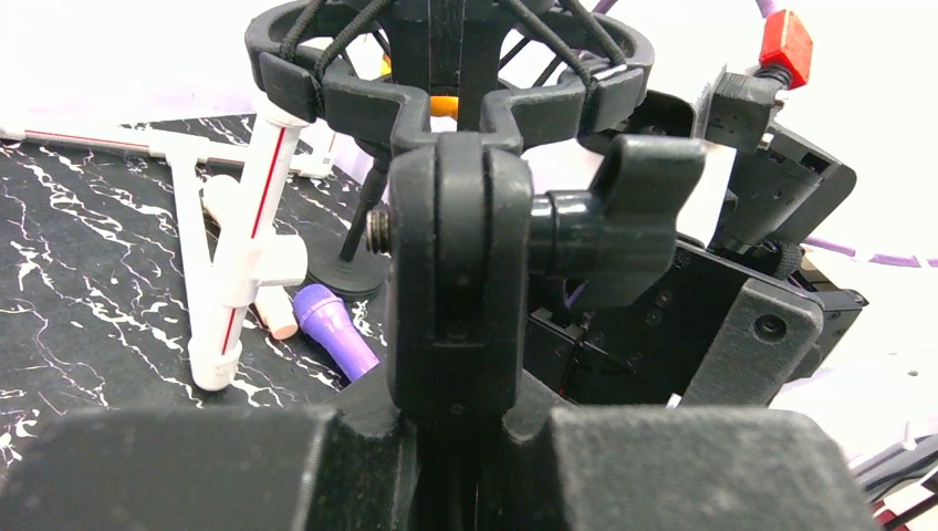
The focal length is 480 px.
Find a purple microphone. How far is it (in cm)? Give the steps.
Pixel: (321, 312)
Edge pixels: (320, 344), (348, 318)
Apparent size = √((348 − 320)² + (344 − 318)²) = 38 px
Real size ≈ 3.8 cm
Depth = focal length × real size / apparent size = 480 × 3.8 / 38 = 48.0 cm
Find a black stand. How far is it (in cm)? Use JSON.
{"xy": [346, 270], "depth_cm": 58.0}
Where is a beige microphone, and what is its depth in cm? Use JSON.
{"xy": [219, 190], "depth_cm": 55.2}
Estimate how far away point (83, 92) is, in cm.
58.5
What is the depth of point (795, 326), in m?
0.13
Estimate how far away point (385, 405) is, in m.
0.08
